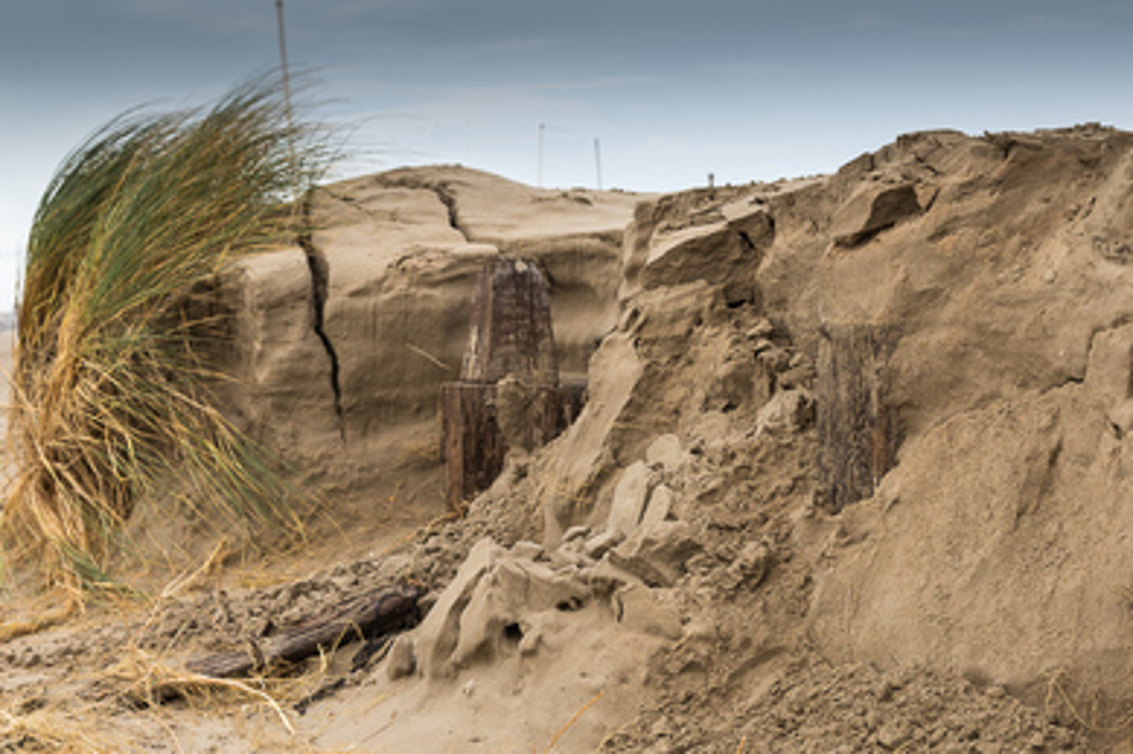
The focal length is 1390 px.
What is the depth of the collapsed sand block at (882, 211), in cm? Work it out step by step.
Edge pixels: (831, 234), (926, 186)
Real size: about 36.0 cm
Apparent size = sqrt((926 - 831)^2 + (234 - 186)^2) = 106 px
Distance = focal length * real size / apparent size = 1390 * 36.0 / 106 = 472.1 cm
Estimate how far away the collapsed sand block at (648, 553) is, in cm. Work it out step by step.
Edge pixels: (610, 549), (699, 549)
Real size: about 29.4 cm
Apparent size = 699 - 610 = 89 px
Distance = focal length * real size / apparent size = 1390 * 29.4 / 89 = 459.2 cm
